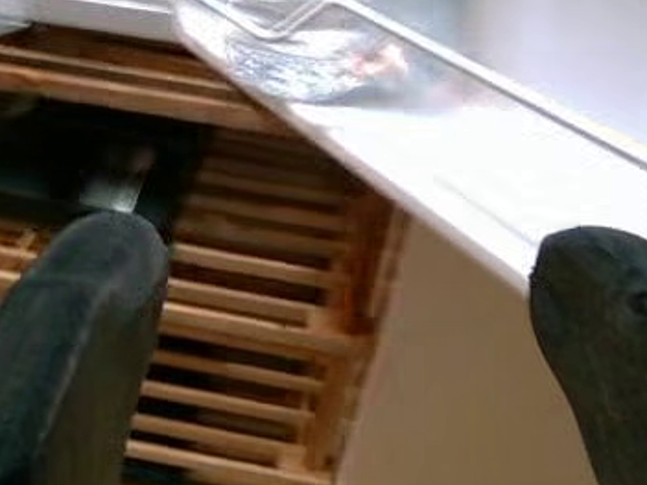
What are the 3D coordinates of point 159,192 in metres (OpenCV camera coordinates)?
(-0.138, -0.042, 0.621)

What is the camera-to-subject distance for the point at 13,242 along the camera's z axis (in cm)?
61.6

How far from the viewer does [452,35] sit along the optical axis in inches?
11.97

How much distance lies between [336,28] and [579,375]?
222 millimetres

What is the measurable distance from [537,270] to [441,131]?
0.647 ft

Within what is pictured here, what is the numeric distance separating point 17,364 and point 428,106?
0.260 meters

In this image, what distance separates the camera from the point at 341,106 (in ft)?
0.997

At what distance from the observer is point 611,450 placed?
0.086 m

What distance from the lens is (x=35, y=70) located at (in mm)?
460

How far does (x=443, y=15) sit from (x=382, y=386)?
0.335 metres

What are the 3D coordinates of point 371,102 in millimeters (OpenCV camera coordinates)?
(19, -58, 304)

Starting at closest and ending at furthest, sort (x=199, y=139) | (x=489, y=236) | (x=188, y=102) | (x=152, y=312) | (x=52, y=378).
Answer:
(x=52, y=378) → (x=152, y=312) → (x=489, y=236) → (x=188, y=102) → (x=199, y=139)

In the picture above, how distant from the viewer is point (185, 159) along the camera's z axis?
66.2cm

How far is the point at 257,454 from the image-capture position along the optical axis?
0.743 meters

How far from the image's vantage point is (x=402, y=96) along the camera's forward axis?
30.6cm

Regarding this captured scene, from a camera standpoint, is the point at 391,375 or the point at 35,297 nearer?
the point at 35,297

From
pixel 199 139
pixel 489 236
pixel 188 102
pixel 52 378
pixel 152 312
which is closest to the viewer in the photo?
pixel 52 378

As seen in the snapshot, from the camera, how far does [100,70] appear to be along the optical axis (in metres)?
0.477

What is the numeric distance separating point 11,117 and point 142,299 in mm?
683

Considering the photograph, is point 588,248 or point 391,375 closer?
point 588,248

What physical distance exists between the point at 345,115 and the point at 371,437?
0.376 m

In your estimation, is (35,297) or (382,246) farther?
(382,246)

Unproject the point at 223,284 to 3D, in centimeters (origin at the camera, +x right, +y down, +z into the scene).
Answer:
(-8.5, 3.5, 63.6)
